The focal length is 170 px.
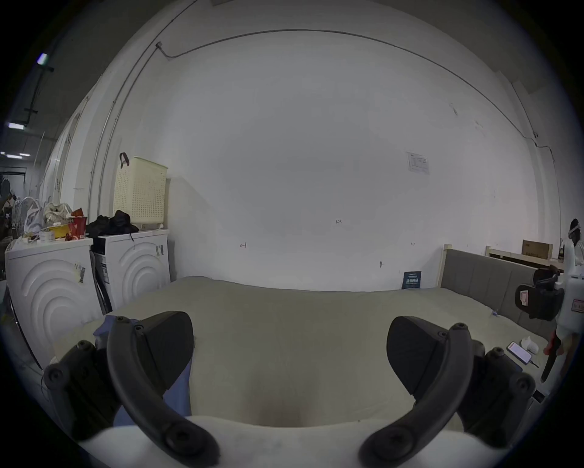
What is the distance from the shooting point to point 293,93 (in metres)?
1.06

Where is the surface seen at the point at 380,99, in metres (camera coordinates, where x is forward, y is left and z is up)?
(1.028, -0.733, 1.135)

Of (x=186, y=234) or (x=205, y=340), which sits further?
(x=186, y=234)

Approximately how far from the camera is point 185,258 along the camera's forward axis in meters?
1.20

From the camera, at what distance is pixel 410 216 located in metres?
1.09

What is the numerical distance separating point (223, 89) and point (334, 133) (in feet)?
3.44

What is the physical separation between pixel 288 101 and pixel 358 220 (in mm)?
1038

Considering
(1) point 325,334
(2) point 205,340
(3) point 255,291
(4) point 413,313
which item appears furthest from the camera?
(3) point 255,291

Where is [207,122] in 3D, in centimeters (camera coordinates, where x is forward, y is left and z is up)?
(110.7, 69.0, 91.5)

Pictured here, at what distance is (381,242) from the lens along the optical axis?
1.11m

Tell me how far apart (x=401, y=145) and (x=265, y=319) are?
148.7 cm

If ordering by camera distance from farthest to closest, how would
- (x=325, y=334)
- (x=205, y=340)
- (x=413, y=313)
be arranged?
(x=413, y=313) → (x=325, y=334) → (x=205, y=340)

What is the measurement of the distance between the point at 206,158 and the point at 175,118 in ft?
2.18

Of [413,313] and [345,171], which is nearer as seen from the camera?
[413,313]

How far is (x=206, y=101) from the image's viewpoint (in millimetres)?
1089

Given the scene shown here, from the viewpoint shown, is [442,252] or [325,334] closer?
[325,334]

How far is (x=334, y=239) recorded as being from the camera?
112.8 centimetres

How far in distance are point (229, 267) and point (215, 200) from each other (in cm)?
49.5

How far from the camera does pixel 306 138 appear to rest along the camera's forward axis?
1.09 m

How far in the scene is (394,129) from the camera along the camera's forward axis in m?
1.05

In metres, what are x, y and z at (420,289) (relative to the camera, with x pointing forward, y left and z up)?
(1.024, -0.961, -0.411)

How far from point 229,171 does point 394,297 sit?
55.33 inches

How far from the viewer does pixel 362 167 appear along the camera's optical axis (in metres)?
1.09
